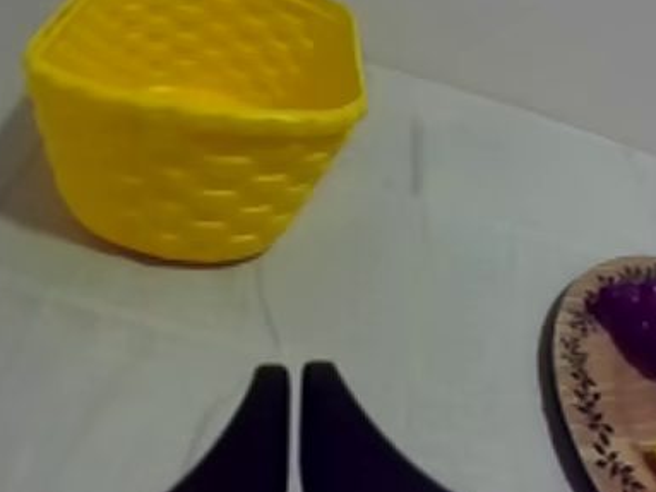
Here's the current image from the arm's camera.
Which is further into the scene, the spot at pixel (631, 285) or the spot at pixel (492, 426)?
The spot at pixel (631, 285), by depth.

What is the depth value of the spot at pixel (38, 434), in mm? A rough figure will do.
Roughly 285 mm.

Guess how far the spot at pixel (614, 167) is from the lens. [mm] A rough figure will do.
Close to 656 mm.

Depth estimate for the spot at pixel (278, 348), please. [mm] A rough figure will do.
Its depth is about 368 mm.

